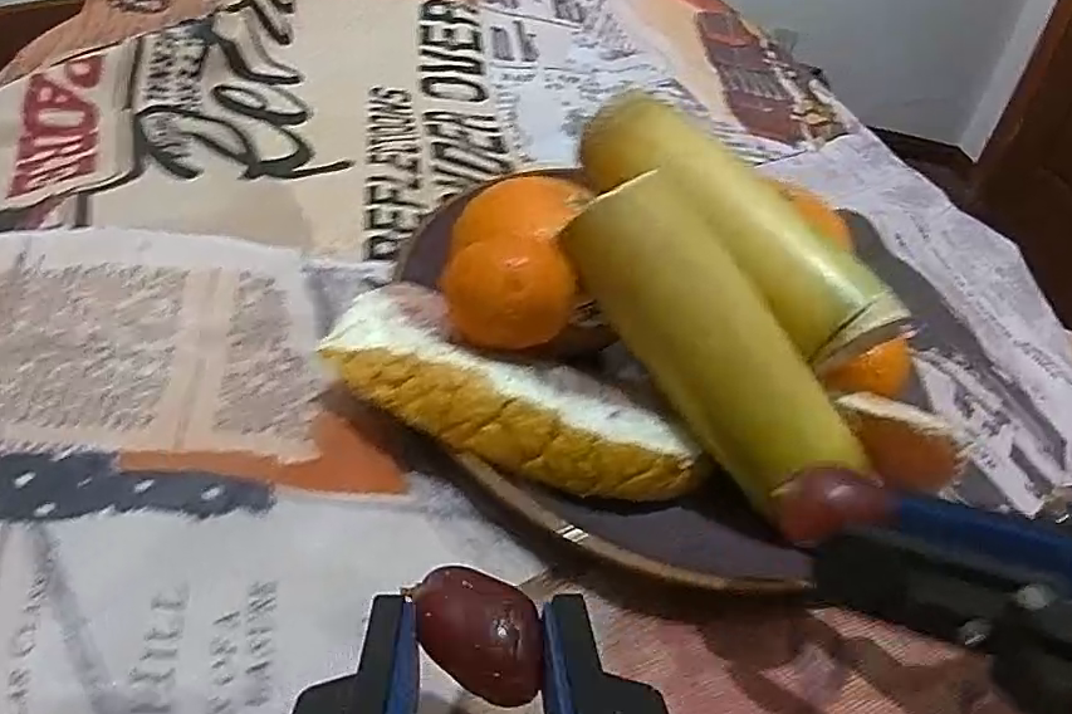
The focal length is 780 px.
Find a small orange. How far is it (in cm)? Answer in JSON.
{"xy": [514, 292], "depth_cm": 18.5}
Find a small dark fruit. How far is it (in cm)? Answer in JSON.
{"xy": [479, 626], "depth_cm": 11.5}
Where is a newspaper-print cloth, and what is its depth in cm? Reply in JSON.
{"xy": [18, 502], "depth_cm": 16.2}
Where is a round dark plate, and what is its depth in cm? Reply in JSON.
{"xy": [703, 542], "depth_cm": 20.1}
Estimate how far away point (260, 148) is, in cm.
32.4
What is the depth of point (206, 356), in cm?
21.3
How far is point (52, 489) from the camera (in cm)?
16.7
